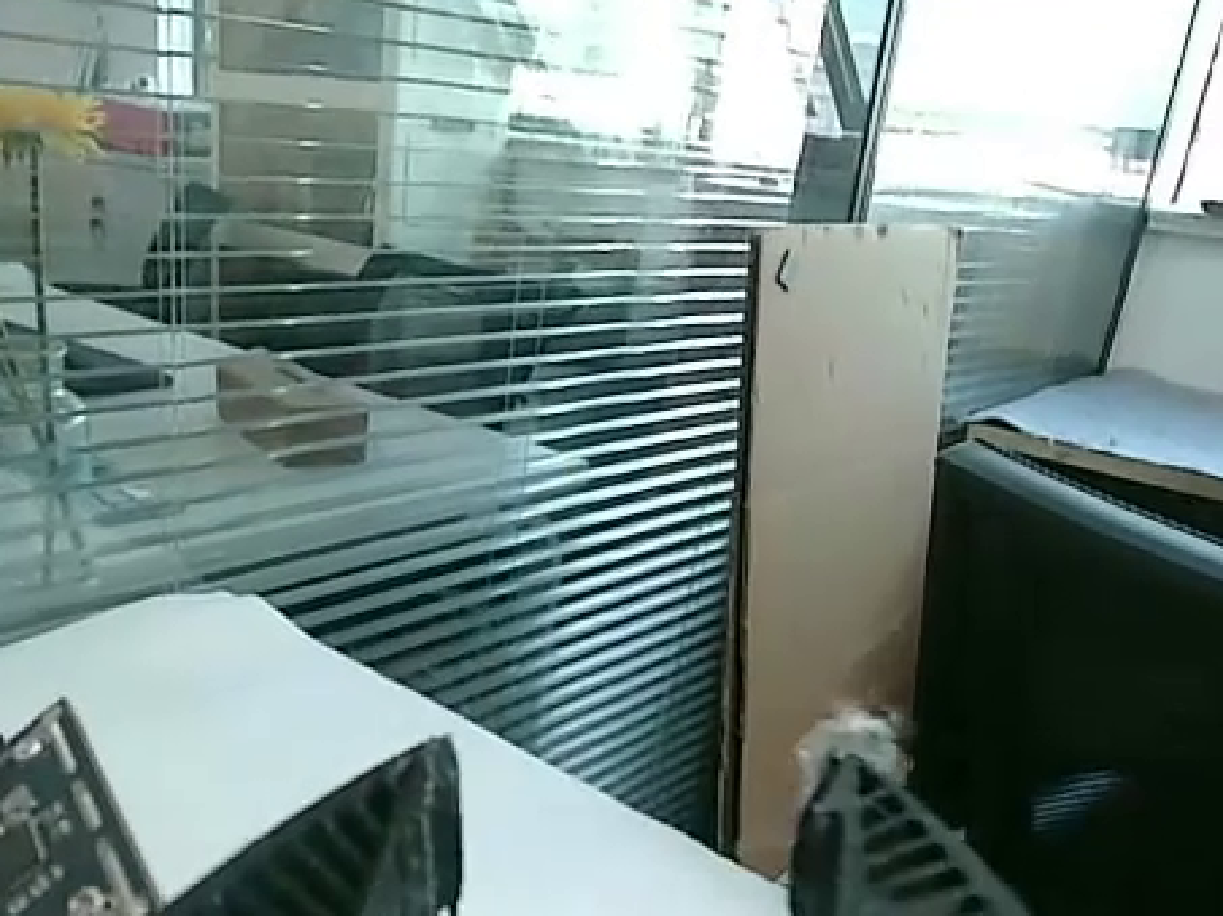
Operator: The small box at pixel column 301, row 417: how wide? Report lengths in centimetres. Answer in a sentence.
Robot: For the small box at pixel column 301, row 417, the width is 6.3 centimetres.
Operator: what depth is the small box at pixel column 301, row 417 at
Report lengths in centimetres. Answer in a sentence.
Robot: From where the picture was taken, the small box at pixel column 301, row 417 is about 84.3 centimetres away.
